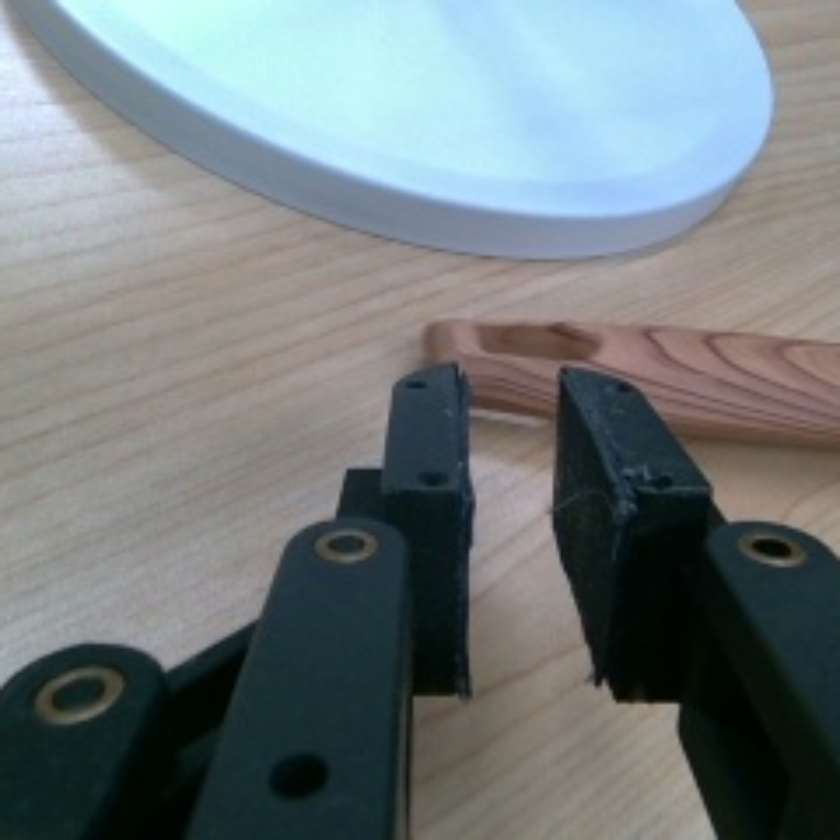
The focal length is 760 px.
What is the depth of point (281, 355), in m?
0.129
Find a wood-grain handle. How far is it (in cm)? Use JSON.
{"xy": [736, 386], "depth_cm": 13.4}
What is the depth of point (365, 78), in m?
0.162
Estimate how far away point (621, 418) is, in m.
0.084
